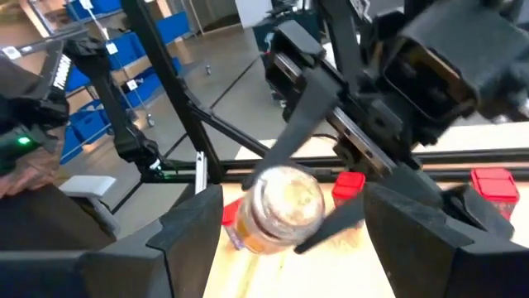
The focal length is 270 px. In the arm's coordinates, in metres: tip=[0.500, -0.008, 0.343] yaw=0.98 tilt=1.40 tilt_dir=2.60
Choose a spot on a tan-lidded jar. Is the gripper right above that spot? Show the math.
Tan-lidded jar: pixel (282, 209)
Going straight down, the gripper lands at: (299, 221)
Offset right in the image: about -0.006 m
Offset up in the image: about 0.003 m
Image right, in the arm's axes = (cos(yaw), sin(yaw)) = (cos(0.98), sin(0.98)) = (0.557, 0.830)
Image up, in the arm's axes = (-sin(yaw), cos(yaw)) = (-0.830, 0.557)
Move = offset right * image right + offset up * image up = -0.006 * (0.557, 0.830) + 0.003 * (-0.830, 0.557) = (-0.006, -0.003) m
New position = tip + move = (0.500, -0.008) + (-0.006, -0.003) = (0.494, -0.011) m
Length of the move = sqrt((-0.006)^2 + (-0.003)^2) = 0.007 m
Lined up (within 0.02 m)? 0.007 < 0.02, so yes
